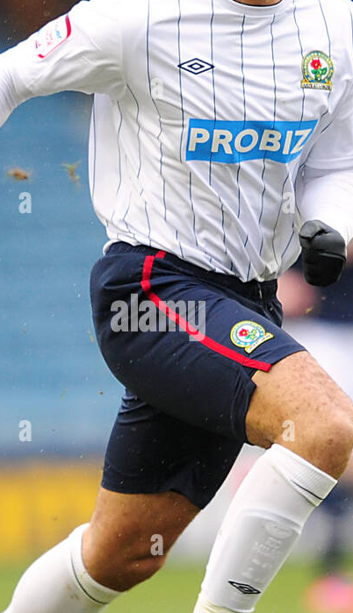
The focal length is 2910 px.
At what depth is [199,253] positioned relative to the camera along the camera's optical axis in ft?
19.4

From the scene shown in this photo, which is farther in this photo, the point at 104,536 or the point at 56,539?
the point at 56,539

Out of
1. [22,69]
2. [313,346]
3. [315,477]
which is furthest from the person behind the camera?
[313,346]

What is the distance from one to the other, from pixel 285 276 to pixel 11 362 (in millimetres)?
3628

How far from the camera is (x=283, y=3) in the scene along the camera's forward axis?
6174 millimetres

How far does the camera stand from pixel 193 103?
19.4ft

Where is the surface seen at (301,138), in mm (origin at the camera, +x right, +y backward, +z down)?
(260, -6048, -348)

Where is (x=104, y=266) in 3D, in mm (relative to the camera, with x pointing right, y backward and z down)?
(-151, -6052, -84)

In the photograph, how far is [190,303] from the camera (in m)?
5.63

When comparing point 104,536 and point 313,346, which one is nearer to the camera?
point 104,536

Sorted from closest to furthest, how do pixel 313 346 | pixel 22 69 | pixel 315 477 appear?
pixel 315 477 → pixel 22 69 → pixel 313 346

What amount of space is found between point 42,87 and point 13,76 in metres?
0.09

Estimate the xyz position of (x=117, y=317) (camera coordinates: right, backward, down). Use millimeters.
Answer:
(-119, -5816, 23)

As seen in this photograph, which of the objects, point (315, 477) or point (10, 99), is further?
point (10, 99)

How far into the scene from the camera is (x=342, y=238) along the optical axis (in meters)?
5.79

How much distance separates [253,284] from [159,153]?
364mm

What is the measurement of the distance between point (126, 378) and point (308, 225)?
0.48 m

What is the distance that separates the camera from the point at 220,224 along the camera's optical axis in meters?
5.94

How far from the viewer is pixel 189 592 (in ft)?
50.8

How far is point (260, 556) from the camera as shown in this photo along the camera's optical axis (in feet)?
17.6

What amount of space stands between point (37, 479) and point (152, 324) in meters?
11.1

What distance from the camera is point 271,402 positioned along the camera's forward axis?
5.21 m

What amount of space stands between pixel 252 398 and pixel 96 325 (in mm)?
816
